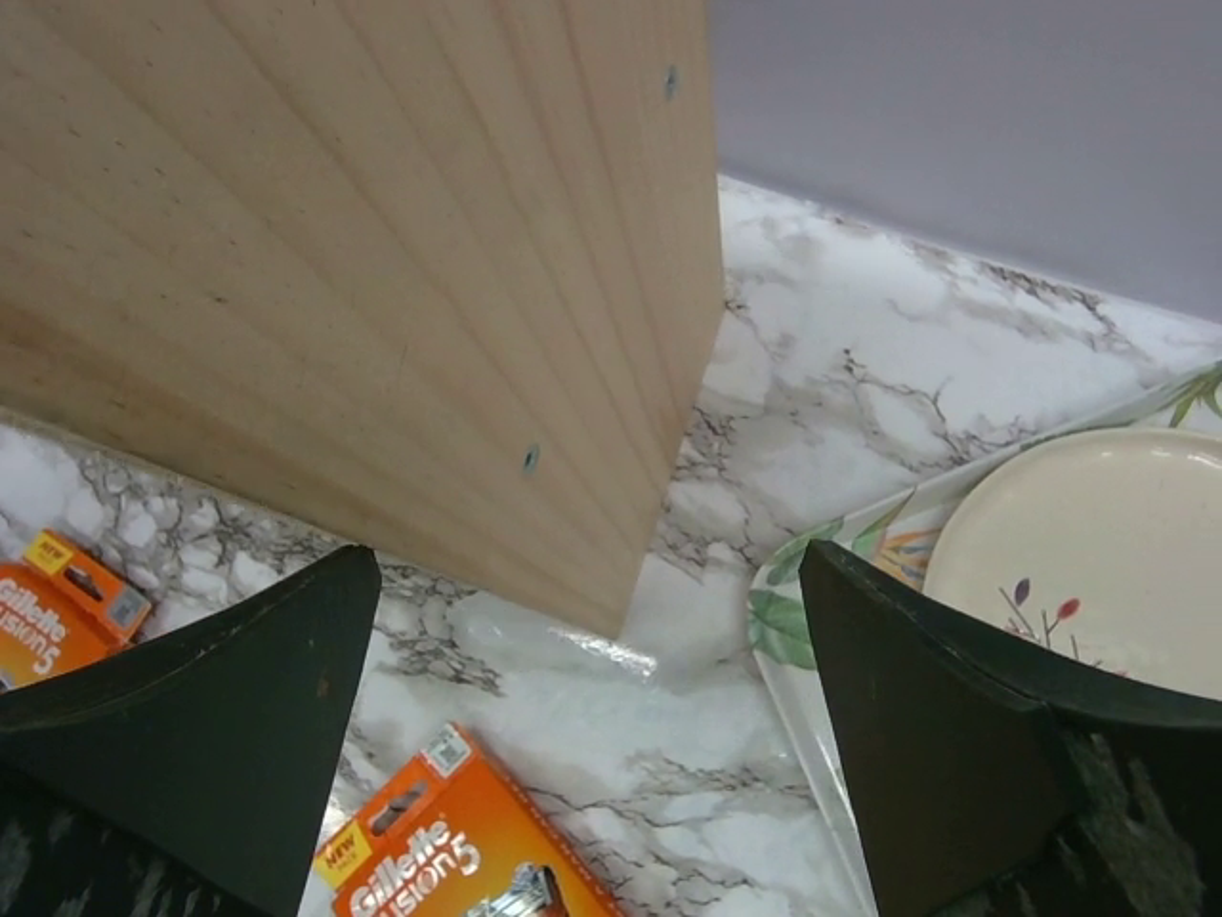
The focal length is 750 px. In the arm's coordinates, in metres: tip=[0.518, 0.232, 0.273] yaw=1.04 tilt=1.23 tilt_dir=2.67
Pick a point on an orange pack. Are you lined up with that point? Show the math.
Orange pack: pixel (451, 841)
Where the gripper would land if lowered vertically: (688, 669)
Error right in the image ≈ -0.115 m
Error up in the image ≈ -0.079 m
Image right, in the arm's axes = (cos(yaw), sin(yaw)) = (cos(1.04), sin(1.04)) = (0.506, 0.862)
Image up, in the arm's axes = (-sin(yaw), cos(yaw)) = (-0.862, 0.506)
Move = error right × image right + error up × image up = -0.115 × (0.506, 0.862) + (-0.079) × (-0.862, 0.506) = (0.010, -0.139) m
Target = tip + move = (0.518, 0.232) + (0.010, -0.139) = (0.528, 0.093) m
Distance to move = √(0.010² + (-0.139)²) = 0.139 m
Lined up (within 0.02 m)? 0.139 ≥ 0.02, so no
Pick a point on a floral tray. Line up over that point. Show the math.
Floral tray: pixel (892, 533)
Where the gripper would land if lowered vertically: (688, 669)
Error right in the image ≈ 0.107 m
Error up in the image ≈ 0.063 m
Image right, in the arm's axes = (cos(yaw), sin(yaw)) = (cos(1.04), sin(1.04)) = (0.506, 0.862)
Image up, in the arm's axes = (-sin(yaw), cos(yaw)) = (-0.862, 0.506)
Move = error right × image right + error up × image up = 0.107 × (0.506, 0.862) + 0.063 × (-0.862, 0.506) = (0.000, 0.124) m
Target = tip + move = (0.518, 0.232) + (0.000, 0.124) = (0.518, 0.356) m
Distance to move = √(0.000² + 0.124²) = 0.124 m
Lined up before the move (within 0.02 m)? 0.124 ≥ 0.02, so no
